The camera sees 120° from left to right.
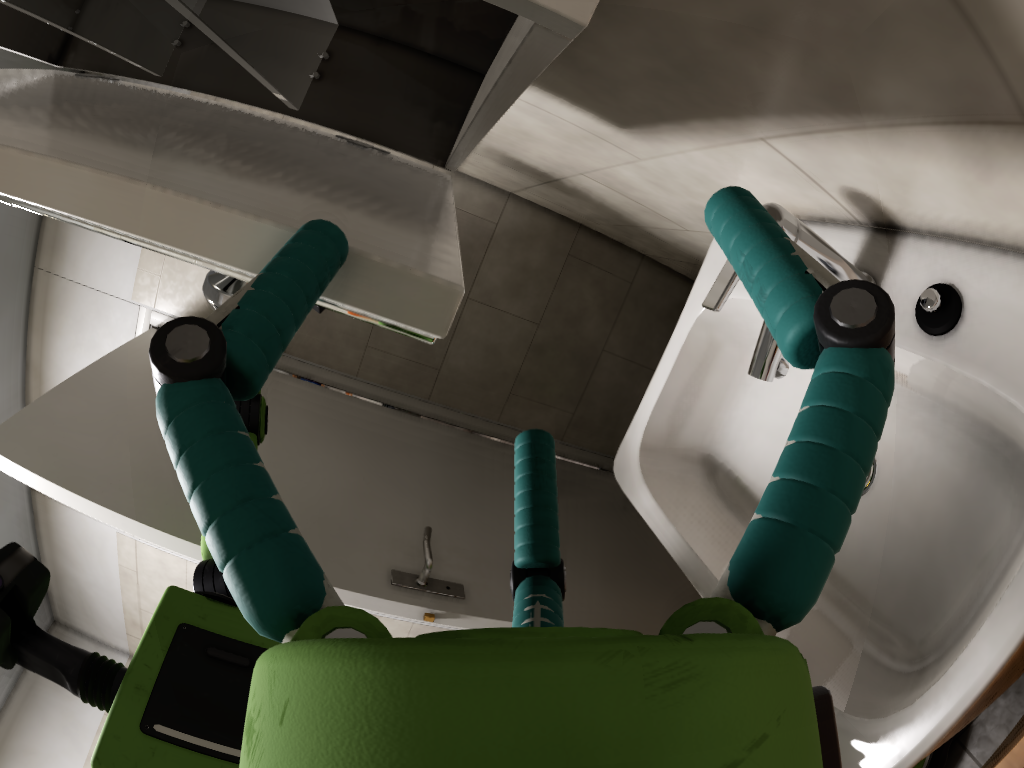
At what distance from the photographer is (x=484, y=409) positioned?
164.8 centimetres

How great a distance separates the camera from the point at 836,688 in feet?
1.003

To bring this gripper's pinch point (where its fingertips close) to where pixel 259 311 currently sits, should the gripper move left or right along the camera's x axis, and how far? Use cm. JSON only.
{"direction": "left", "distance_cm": 4.9}

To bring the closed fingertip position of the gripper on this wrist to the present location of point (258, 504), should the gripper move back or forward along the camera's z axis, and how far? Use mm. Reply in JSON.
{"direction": "back", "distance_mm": 68}

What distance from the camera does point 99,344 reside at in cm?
128.8

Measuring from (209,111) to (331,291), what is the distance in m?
0.319

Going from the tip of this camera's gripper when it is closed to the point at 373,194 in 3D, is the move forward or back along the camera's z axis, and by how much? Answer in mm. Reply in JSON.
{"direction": "forward", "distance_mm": 67}

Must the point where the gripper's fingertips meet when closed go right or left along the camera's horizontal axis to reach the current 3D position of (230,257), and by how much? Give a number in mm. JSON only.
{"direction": "left", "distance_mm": 76}

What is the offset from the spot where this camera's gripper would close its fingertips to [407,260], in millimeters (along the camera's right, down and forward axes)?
(-31, -12, -5)

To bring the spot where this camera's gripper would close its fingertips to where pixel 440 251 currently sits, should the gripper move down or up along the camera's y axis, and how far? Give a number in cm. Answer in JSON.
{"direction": "up", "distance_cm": 2.1}

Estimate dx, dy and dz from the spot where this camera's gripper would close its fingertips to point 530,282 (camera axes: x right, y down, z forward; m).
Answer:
(0.055, -0.303, 1.409)

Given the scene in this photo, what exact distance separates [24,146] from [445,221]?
0.557 ft

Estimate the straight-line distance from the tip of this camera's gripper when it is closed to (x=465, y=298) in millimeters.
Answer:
1415

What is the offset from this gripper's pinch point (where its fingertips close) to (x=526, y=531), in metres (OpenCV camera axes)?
(0.001, 0.064, 0.013)

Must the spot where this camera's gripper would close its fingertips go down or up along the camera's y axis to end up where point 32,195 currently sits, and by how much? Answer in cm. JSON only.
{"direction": "up", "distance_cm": 3.5}

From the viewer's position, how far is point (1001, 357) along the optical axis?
0.238 metres

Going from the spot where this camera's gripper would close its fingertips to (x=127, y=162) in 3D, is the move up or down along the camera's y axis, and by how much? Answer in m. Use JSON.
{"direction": "up", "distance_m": 0.046}

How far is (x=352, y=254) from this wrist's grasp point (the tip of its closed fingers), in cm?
4.7

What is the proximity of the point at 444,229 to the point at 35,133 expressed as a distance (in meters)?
0.168

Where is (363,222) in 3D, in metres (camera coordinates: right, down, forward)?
(-0.046, -0.050, 0.142)
